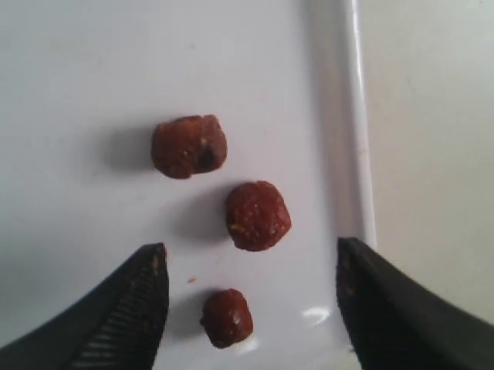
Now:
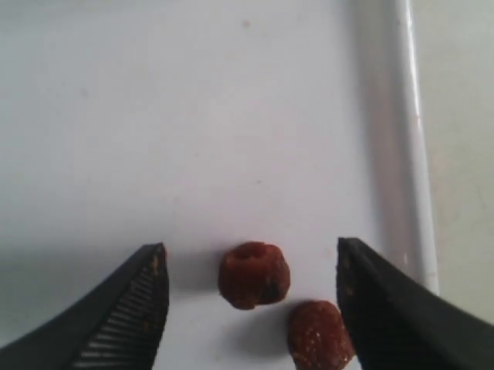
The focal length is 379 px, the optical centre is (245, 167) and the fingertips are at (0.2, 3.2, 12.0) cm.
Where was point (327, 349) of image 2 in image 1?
[265, 218]
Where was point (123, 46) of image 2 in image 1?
out of view
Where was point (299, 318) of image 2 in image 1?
[237, 194]
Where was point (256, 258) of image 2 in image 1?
[191, 121]
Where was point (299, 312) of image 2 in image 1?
[238, 189]
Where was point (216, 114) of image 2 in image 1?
out of view
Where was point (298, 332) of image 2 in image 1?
[236, 206]
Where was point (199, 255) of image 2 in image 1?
[133, 129]
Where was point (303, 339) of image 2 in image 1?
[241, 212]
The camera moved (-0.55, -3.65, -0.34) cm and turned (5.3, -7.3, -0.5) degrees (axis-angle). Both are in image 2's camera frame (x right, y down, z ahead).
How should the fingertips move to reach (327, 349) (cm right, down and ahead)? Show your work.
Match in image 1: (265, 218)
Lens distortion: small
Corrected for the turn = (265, 218) rotated by (-5.3, 7.3, 0.5) degrees = (314, 256)
Parallax in y = 256 - 349 = -93 px
Pixels from centre = 256 - 167 = 89 px
Depth = (focal length * move down - pixels from centre * move ahead) / parallax = (379 * (-3.65) - 89 * (-0.34)) / (-93) = (-1383.35 - (-30.26)) / (-93) = -1353.09 / (-93) = 14.5 cm
Right of the camera = (x - centre x) * depth / focal length = (327 - 245) * 14.5 / 379 = 3.1 cm
Down from the camera = (y - centre y) * depth / focal length = (349 - 167) * 14.5 / 379 = 7.0 cm
From the fingertips = (right, down, depth) - fingertips = (3.1, 7.0, 14.5) - (0.2, 3.2, 12.0) = (2.9, 3.8, 2.5) cm
Between the fingers? no
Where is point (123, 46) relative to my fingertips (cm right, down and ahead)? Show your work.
Match in image 1: out of view, so can't triangulate
Depth by eye: about 12.9 cm
Right of the camera = (x - centre x) * depth / focal length = (123 - 245) * 12.9 / 379 = -4.2 cm
Down from the camera = (y - centre y) * depth / focal length = (46 - 167) * 12.9 / 379 = -4.1 cm
From the fingertips = (right, down, depth) - fingertips = (-4.2, -4.1, 12.9) - (0.2, 3.2, 12.0) = (-4.4, -7.3, 0.9) cm
Between the fingers? no
